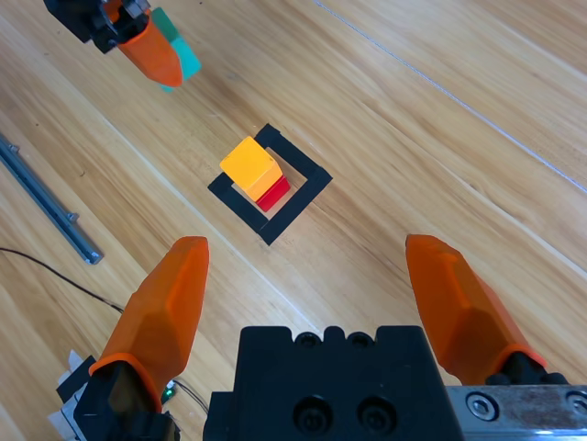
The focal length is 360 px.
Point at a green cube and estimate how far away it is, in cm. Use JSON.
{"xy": [179, 50], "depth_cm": 29.0}
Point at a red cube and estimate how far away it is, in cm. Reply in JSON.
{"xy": [273, 193], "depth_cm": 37.2}
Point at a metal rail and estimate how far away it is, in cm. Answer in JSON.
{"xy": [46, 203], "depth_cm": 42.8}
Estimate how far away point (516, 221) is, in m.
0.359
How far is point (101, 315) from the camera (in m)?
0.408
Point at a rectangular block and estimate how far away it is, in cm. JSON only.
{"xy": [250, 166], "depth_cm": 32.6}
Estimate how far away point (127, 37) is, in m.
0.243
